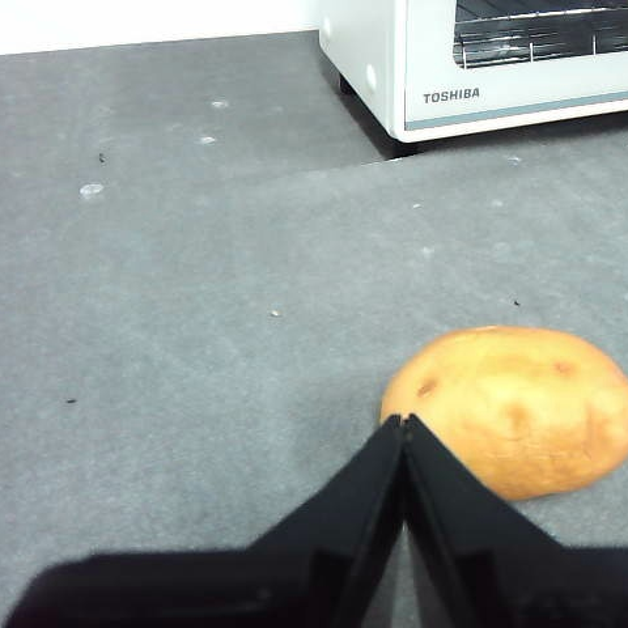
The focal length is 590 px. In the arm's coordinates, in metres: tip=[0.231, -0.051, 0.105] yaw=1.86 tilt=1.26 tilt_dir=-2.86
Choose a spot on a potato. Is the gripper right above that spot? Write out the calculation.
Potato: pixel (517, 407)
Going straight down, the gripper lands: below the image
Error right in the image ≈ 0.037 m
Error up in the image ≈ 0.055 m
Image right, in the arm's axes = (cos(yaw), sin(yaw)) = (cos(1.86), sin(1.86)) = (-0.285, 0.958)
Image up, in the arm's axes = (-sin(yaw), cos(yaw)) = (-0.958, -0.285)
Move = error right × image right + error up × image up = 0.037 × (-0.285, 0.958) + 0.055 × (-0.958, -0.285) = (-0.063, 0.020) m
New position = tip + move = (0.231, -0.051) + (-0.063, 0.020) = (0.168, -0.031) m
Length of the move = √((-0.063)² + 0.020²) = 0.066 m
Lined up (within 0.02 m)? 0.066 ≥ 0.02, so no
